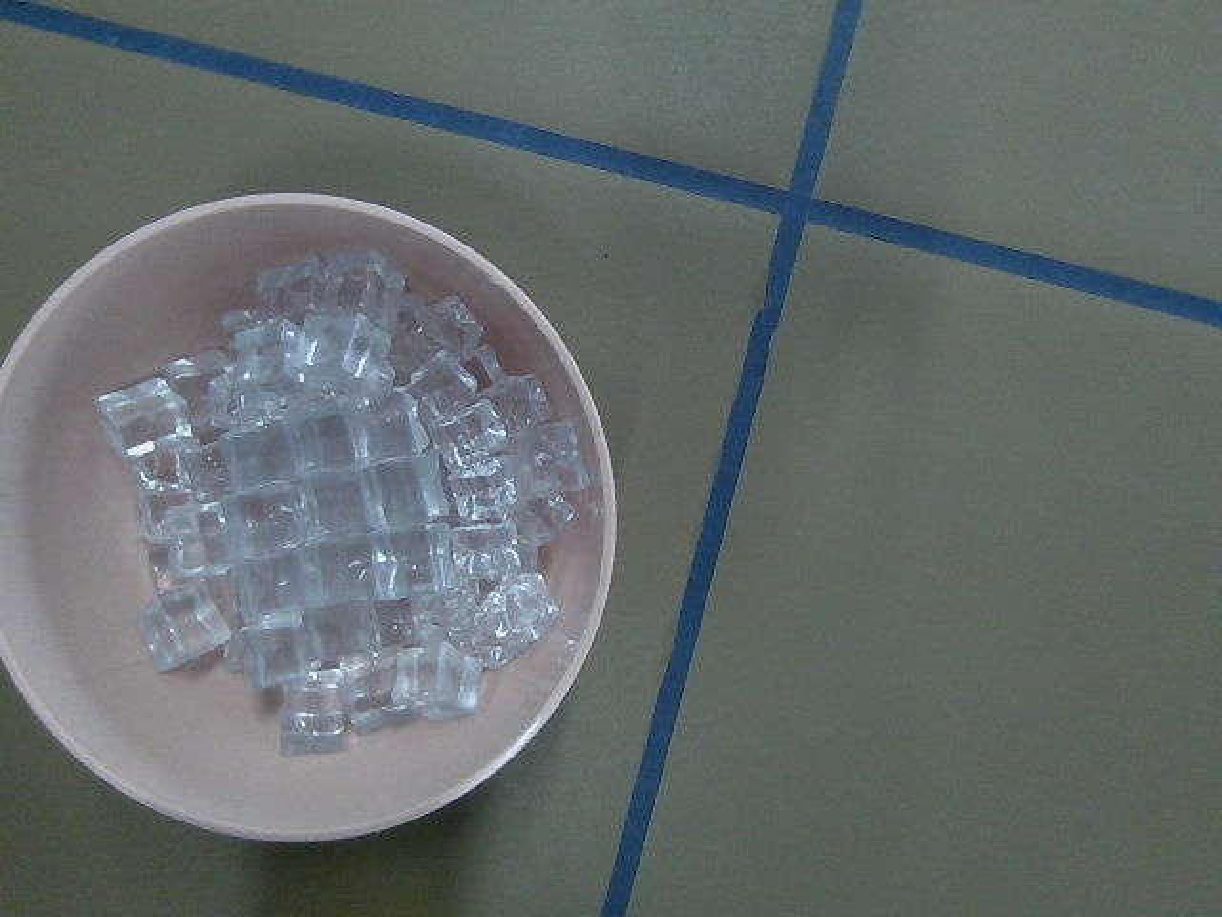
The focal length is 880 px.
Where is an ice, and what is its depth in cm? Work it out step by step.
Position in the image: (146, 411)
Endpoints: (107, 432), (181, 399)
Span in pixels = sqrt((181 - 107)**2 + (432 - 399)**2) = 81 px
Physical span ~ 2.8 cm
Distance from the camera = focal length * physical span / span in pixels = 880 * 2.8 / 81 = 30.4 cm
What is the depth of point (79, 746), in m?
0.275
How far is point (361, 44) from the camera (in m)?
0.363
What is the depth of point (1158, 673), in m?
0.370
